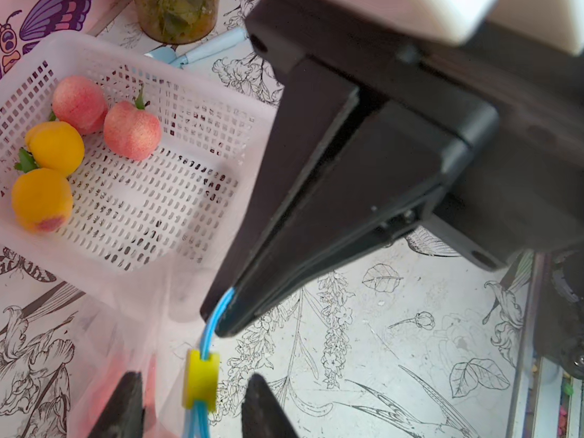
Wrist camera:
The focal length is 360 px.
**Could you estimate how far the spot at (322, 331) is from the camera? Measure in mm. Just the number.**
443

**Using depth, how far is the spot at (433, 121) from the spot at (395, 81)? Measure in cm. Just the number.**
1.3

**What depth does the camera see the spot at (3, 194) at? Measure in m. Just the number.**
0.382

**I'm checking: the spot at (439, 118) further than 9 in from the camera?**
No.

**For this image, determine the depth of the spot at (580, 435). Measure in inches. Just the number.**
18.5

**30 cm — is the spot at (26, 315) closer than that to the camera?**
No.

